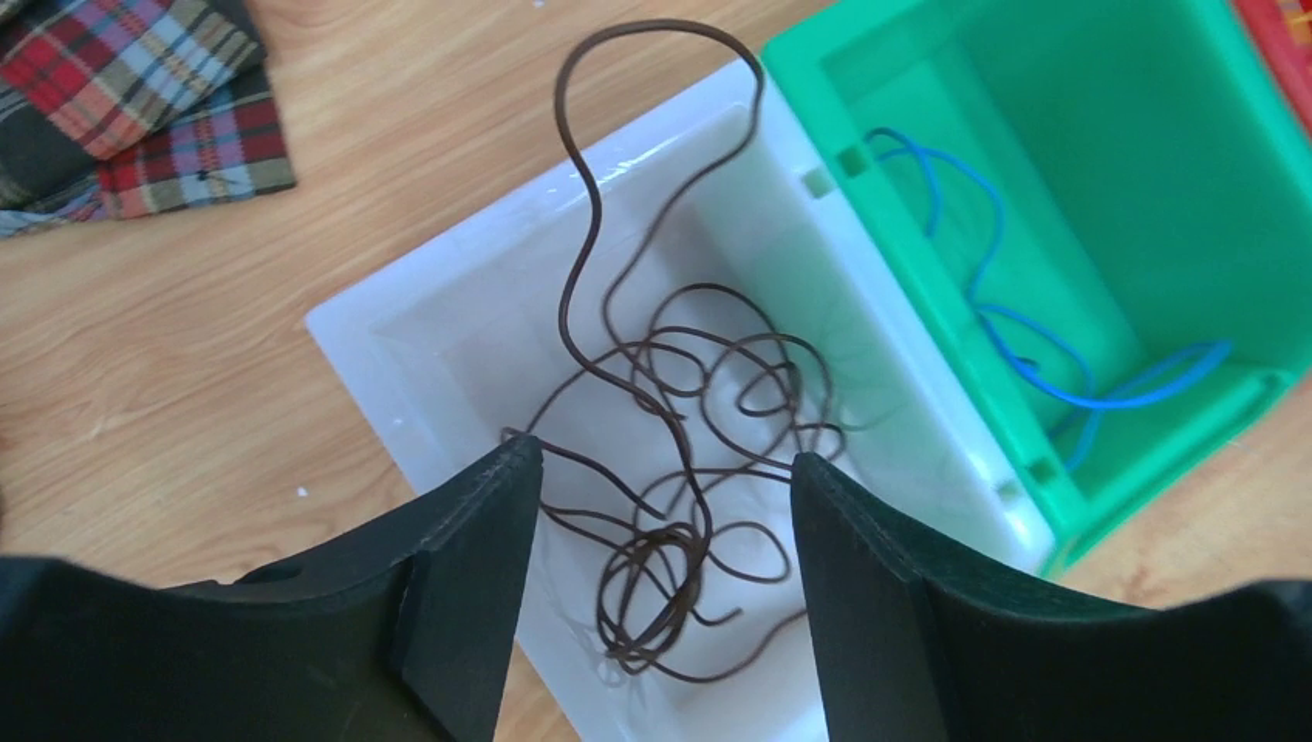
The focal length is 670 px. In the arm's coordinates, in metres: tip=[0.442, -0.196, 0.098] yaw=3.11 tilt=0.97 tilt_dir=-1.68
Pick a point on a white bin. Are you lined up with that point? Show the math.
White bin: at (416, 296)
Spot straight below the gripper: (639, 454)
Offset right in the image ≈ -0.055 m
Offset up in the image ≈ 0.035 m
Image right, in the arm's axes = (cos(yaw), sin(yaw)) = (cos(3.11), sin(3.11)) = (-1.000, 0.032)
Image up, in the arm's axes = (-sin(yaw), cos(yaw)) = (-0.032, -1.000)
Move = offset right × image right + offset up × image up = -0.055 × (-1.000, 0.032) + 0.035 × (-0.032, -1.000) = (0.054, -0.037) m
Goal = tip + move = (0.442, -0.196) + (0.054, -0.037) = (0.496, -0.233) m
Distance to move = √(0.054² + (-0.037)²) = 0.065 m
Lined up (within 0.02 m)? 0.065 ≥ 0.02, so no
